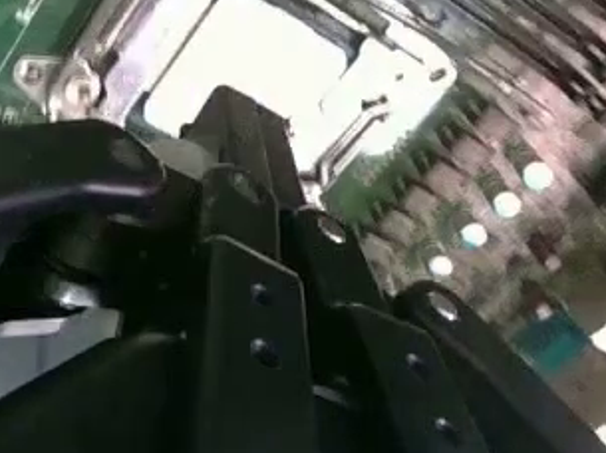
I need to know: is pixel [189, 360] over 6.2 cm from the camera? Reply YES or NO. YES.
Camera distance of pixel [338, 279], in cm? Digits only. 11.4
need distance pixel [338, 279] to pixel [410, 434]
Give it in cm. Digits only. 3.4
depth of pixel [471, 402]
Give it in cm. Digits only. 11.0
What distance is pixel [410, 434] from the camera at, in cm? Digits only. 8.4
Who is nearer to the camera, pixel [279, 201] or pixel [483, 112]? pixel [279, 201]
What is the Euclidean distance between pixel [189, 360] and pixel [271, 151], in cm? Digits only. 6.5
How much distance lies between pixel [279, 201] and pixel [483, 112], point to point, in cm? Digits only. 12.0
